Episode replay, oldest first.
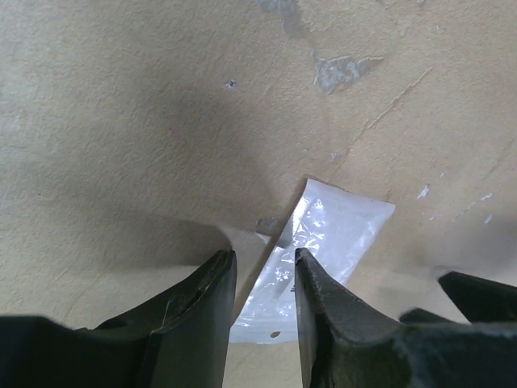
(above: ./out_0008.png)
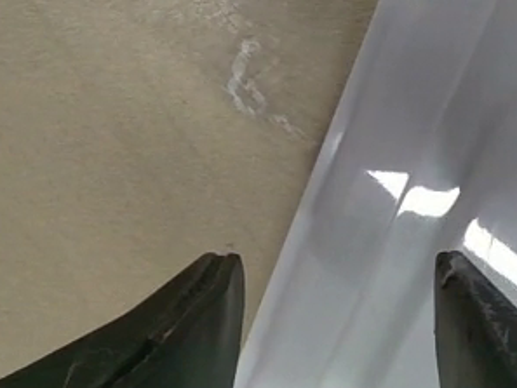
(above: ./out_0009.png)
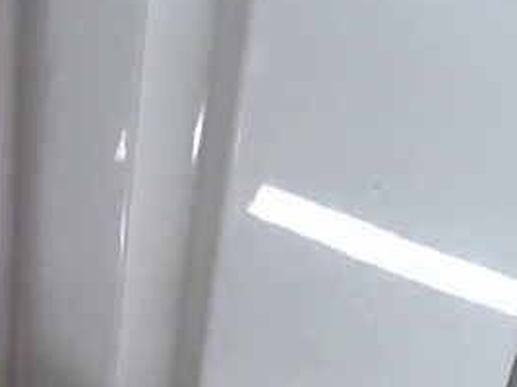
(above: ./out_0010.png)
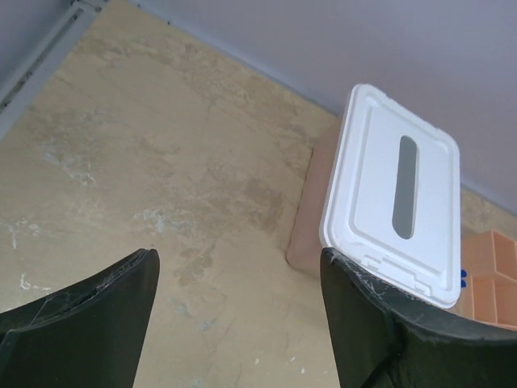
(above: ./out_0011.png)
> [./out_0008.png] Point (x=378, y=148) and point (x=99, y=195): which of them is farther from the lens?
point (x=378, y=148)
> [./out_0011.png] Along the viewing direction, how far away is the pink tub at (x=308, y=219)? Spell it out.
fifty centimetres
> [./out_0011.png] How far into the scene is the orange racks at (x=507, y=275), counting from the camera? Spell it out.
sixty-three centimetres
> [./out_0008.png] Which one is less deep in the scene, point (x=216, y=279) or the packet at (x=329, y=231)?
point (x=216, y=279)
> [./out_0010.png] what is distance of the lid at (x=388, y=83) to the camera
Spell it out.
thirteen centimetres
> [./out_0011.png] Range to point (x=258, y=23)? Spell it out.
sixty centimetres
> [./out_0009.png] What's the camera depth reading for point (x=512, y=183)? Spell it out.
sixteen centimetres
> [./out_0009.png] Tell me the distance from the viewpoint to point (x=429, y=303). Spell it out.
eighteen centimetres
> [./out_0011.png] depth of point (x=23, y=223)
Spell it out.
forty-one centimetres
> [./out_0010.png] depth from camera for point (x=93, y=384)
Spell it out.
twelve centimetres
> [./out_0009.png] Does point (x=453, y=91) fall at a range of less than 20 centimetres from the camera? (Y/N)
Y
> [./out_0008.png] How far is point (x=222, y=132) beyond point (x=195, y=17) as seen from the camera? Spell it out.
two centimetres
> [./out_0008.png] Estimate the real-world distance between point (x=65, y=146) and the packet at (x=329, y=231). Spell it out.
eleven centimetres
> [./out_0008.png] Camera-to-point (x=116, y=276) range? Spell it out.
fourteen centimetres
